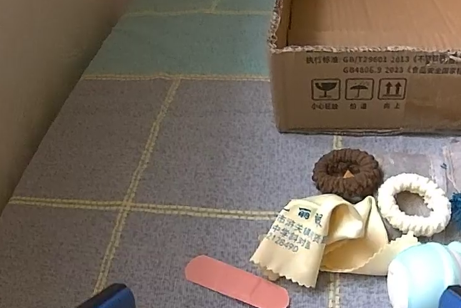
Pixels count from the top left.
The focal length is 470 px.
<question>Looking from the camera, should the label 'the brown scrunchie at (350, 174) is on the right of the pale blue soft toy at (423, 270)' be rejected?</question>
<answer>yes</answer>
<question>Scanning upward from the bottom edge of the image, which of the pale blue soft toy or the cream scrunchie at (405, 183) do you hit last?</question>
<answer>the cream scrunchie</answer>
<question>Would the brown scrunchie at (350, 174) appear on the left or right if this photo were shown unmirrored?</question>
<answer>right</answer>
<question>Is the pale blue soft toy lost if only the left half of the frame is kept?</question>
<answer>yes</answer>
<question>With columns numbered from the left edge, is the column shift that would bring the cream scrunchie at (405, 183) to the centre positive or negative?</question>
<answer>negative</answer>
